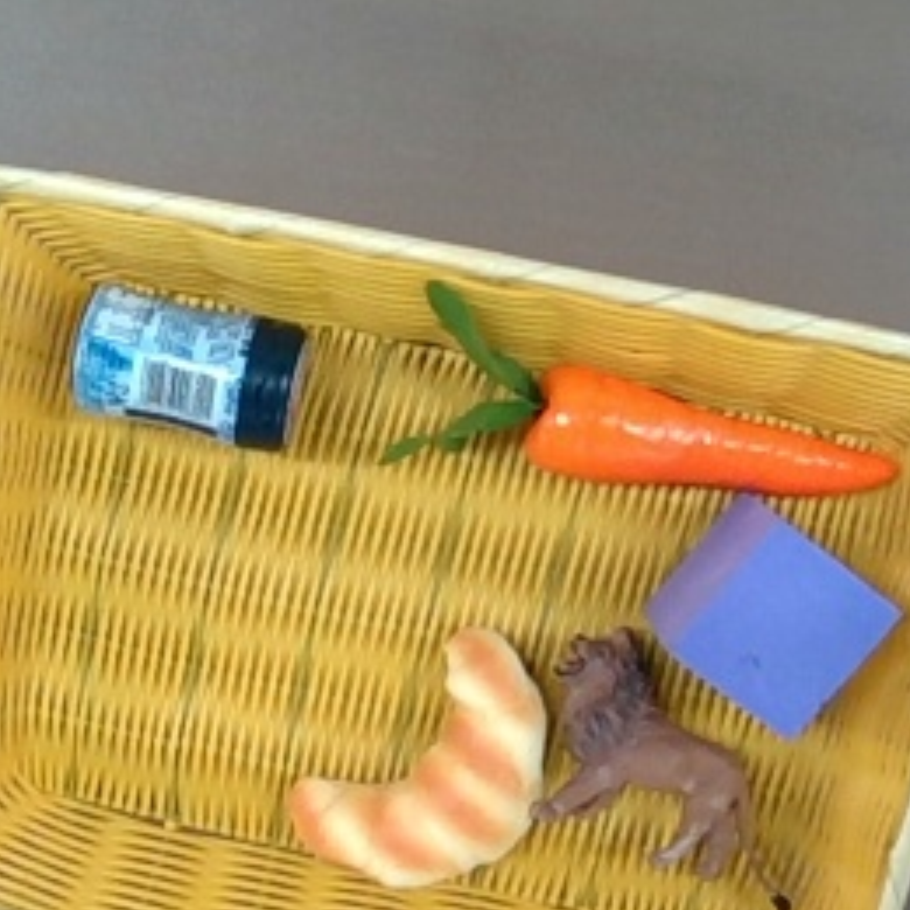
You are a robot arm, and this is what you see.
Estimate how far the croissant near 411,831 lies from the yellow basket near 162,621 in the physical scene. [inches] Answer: Around 4.7 in.
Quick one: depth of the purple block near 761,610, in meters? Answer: Around 0.432 m.
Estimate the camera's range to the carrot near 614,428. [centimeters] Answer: Around 43.8 cm.
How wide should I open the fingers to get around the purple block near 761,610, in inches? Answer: Around 2.6 in.
